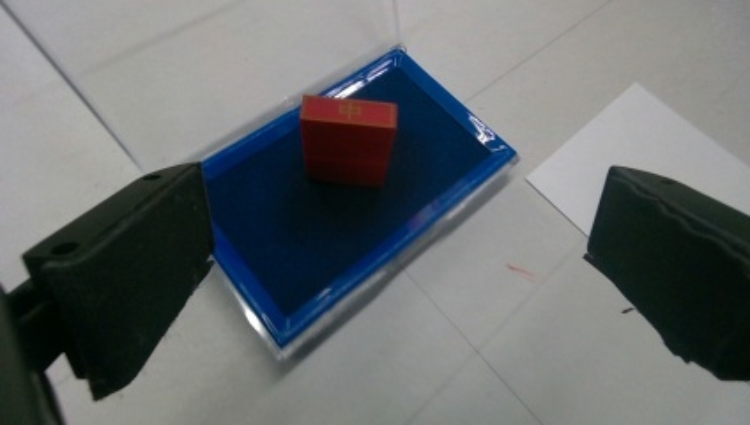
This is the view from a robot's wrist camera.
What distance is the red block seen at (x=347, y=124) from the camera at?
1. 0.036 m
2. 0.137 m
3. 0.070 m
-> 2
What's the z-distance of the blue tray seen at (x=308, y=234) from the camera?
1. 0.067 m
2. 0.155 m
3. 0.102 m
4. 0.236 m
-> 2
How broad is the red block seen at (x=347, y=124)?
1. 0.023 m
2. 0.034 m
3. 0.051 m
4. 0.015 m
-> 2
